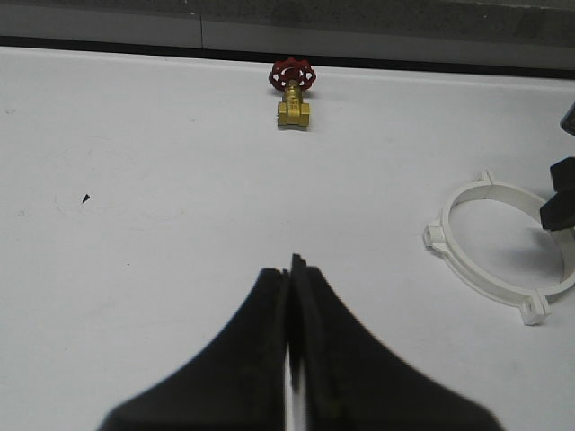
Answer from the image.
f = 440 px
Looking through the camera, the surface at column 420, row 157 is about 0.467 m away.
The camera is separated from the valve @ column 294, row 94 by 0.479 m.
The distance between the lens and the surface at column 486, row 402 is 0.308 m.
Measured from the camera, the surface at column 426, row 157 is 0.467 m away.
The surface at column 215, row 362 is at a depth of 0.074 m.
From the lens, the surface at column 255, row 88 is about 0.520 m away.
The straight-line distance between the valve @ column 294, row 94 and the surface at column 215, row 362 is 0.428 m.
